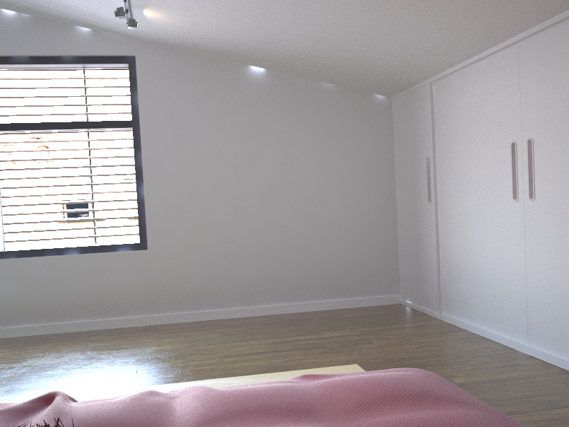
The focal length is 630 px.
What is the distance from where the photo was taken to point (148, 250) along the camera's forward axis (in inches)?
195

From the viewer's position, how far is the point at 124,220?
16.7 ft

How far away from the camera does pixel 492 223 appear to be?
12.6 feet

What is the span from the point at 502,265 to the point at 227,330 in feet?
6.58

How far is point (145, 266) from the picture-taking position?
16.3 ft

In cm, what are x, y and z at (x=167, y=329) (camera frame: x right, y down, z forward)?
(-90, 88, 477)

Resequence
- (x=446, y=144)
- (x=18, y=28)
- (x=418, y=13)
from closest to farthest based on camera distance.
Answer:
(x=418, y=13), (x=446, y=144), (x=18, y=28)

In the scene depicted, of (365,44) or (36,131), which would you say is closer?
(365,44)

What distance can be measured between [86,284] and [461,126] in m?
3.03

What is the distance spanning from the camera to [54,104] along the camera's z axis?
16.4ft

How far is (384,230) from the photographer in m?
5.33

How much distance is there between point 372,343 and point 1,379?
86.4 inches

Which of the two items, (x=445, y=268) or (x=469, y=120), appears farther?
(x=445, y=268)

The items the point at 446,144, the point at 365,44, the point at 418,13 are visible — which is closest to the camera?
the point at 418,13

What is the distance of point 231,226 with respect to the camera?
5.09 m

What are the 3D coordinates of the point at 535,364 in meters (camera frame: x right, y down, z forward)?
(1.32, 0.79, 3.25)

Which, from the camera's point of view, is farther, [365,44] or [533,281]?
[365,44]

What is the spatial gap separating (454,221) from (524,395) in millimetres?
1758

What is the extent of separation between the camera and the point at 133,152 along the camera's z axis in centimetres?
499

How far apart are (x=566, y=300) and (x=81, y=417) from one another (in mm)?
2600

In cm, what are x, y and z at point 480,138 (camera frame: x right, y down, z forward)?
(123, -47, 393)

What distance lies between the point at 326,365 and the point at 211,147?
2259 mm

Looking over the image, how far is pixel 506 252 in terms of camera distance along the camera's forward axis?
3688mm
